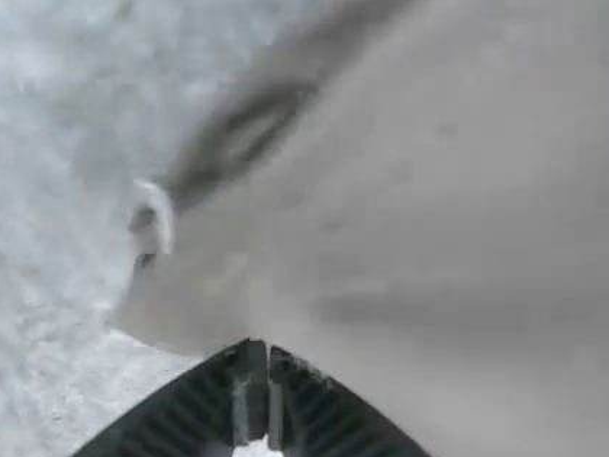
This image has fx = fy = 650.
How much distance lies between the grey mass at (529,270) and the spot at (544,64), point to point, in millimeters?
Straight line: 45 millimeters.

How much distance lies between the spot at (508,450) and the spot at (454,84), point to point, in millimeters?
Straight line: 109 millimeters.

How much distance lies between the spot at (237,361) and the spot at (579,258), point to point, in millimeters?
Straight line: 76 millimeters.

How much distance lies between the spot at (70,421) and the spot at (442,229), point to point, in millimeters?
Straight line: 133 millimeters.

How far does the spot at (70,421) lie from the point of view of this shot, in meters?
Estimated at 0.201 meters.

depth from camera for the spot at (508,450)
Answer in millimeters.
The depth is 180 millimeters.

